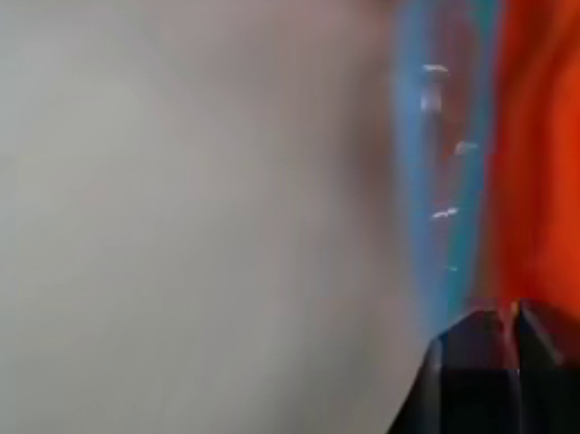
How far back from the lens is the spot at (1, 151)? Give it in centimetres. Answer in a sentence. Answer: The spot at (1, 151) has a depth from the camera of 19.2 centimetres.
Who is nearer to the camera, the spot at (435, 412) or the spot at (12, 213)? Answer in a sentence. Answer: Measured from the camera, the closer of the spot at (435, 412) and the spot at (12, 213) is the spot at (435, 412).
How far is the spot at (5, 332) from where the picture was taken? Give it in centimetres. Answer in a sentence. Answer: Along the camera's viewing axis, the spot at (5, 332) is 16.8 centimetres out.
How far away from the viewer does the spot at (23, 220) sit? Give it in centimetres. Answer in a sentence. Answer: The image puts the spot at (23, 220) at a depth of 18.3 centimetres.
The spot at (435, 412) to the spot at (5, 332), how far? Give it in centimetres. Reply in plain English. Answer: Straight-line distance, the spot at (435, 412) to the spot at (5, 332): 11.7 centimetres.
